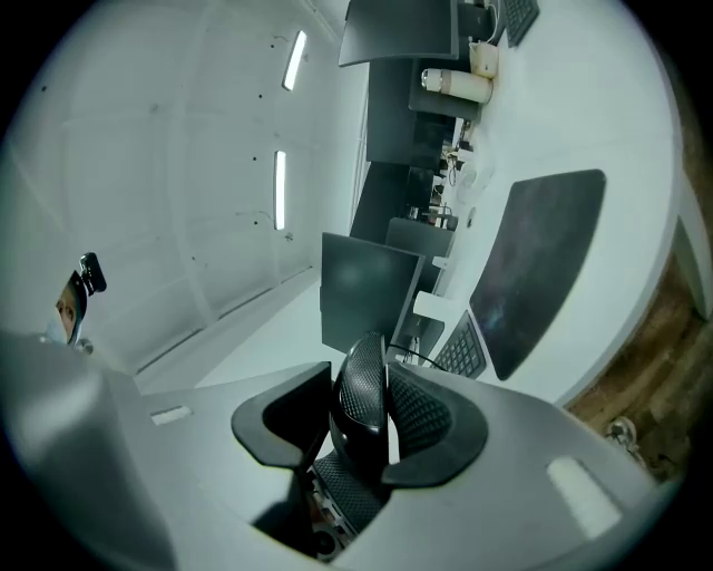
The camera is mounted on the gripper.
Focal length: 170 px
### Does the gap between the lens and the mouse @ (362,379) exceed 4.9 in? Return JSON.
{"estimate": false}

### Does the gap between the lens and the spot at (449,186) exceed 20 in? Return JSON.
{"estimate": true}

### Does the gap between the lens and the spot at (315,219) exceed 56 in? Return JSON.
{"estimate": true}

